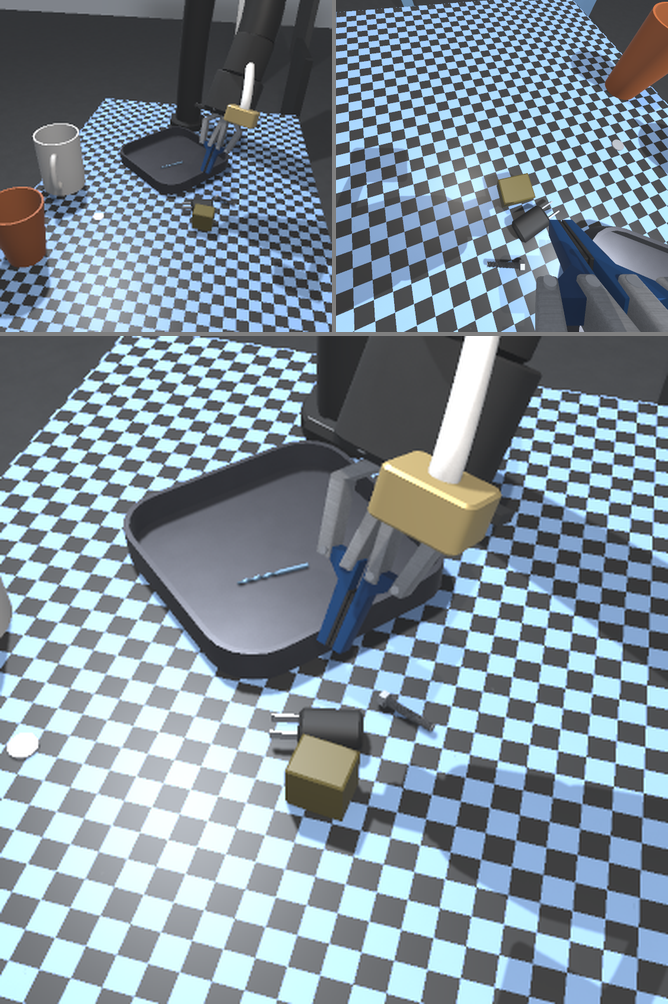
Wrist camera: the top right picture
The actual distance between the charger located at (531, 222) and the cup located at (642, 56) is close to 27.2 centimetres.
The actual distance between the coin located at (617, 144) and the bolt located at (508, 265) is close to 23.1 centimetres.
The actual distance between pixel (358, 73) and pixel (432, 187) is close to 23.6 centimetres.
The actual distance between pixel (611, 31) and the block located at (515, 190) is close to 226.4 centimetres.
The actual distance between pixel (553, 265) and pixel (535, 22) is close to 46.3 centimetres.
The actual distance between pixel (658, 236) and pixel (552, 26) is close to 43.5 centimetres.
